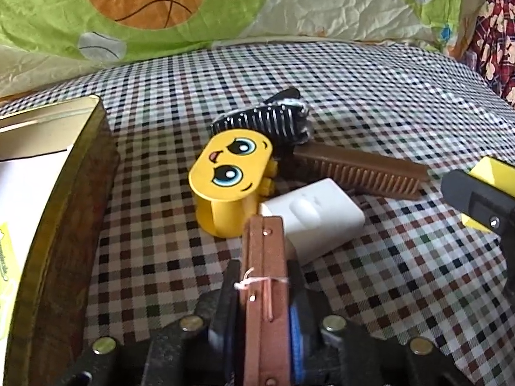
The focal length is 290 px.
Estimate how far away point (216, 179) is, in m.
0.144
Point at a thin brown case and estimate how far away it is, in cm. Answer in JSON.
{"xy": [264, 307], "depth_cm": 8.9}
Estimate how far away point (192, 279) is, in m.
0.138
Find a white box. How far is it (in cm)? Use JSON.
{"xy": [317, 219], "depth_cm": 14.2}
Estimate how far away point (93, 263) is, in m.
0.138
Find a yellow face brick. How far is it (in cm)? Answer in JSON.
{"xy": [231, 177], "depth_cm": 14.6}
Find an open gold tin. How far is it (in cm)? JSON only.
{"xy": [52, 205], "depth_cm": 10.3}
